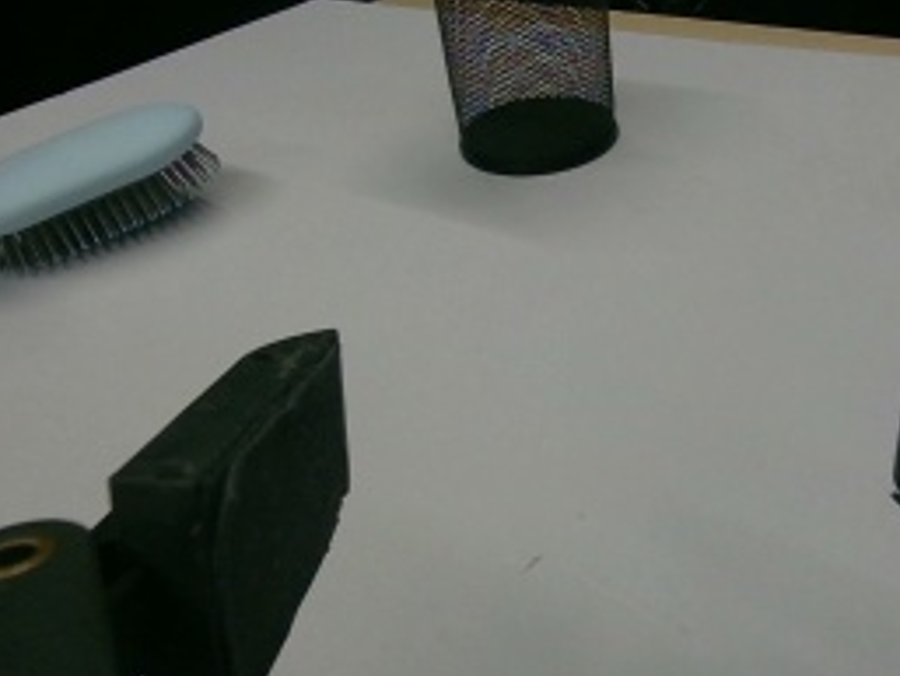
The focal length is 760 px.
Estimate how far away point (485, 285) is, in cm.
30.1
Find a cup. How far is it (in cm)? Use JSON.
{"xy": [523, 43], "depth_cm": 33.2}
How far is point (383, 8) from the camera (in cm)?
63.3
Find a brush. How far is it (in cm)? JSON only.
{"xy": [78, 173], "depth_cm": 33.8}
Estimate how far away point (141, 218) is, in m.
0.357
